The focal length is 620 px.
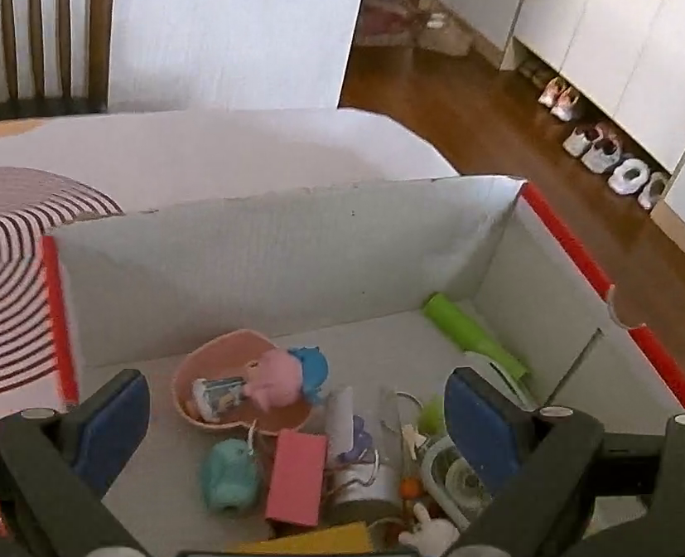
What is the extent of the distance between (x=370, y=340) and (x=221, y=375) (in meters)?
0.10

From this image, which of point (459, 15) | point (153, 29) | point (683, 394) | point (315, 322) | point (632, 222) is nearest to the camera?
point (683, 394)

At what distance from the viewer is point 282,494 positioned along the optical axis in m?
0.28

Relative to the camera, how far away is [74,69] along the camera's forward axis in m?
1.05

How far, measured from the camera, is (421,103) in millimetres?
2229

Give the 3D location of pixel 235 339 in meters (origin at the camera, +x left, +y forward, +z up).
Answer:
(0.060, 0.345, -0.035)

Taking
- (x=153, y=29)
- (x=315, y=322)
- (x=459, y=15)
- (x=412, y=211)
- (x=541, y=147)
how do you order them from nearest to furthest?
(x=412, y=211) → (x=315, y=322) → (x=153, y=29) → (x=541, y=147) → (x=459, y=15)

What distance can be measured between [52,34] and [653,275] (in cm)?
175.4

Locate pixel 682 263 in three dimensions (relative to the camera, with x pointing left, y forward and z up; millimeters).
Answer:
(-1127, 1840, 29)

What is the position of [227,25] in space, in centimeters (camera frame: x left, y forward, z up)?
(22.5, 114.7, 50.1)

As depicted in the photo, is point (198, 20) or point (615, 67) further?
point (615, 67)

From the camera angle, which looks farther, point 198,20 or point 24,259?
point 198,20

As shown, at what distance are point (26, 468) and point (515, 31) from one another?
105.53 inches

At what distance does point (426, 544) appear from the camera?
281 mm

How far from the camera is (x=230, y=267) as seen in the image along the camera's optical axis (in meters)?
0.32

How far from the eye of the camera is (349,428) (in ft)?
1.01

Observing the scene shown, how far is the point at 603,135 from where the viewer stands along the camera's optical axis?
6.948 ft

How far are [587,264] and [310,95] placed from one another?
1.13 m

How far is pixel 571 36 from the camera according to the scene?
2.14 meters

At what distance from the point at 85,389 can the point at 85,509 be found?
0.27 metres

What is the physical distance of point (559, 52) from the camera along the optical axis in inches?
87.47

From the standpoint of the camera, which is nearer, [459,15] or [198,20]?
[198,20]

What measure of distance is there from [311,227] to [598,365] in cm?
17.9
